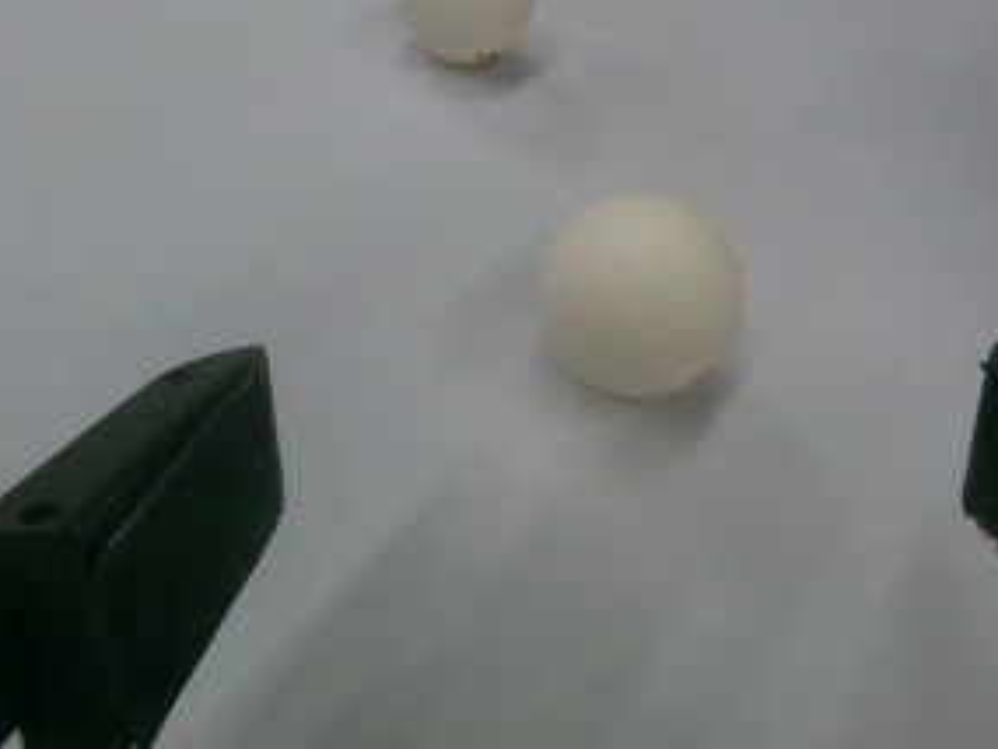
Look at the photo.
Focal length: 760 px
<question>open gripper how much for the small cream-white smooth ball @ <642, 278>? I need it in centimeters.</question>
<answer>3.7cm</answer>
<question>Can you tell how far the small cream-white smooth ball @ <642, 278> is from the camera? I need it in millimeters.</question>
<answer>135mm</answer>
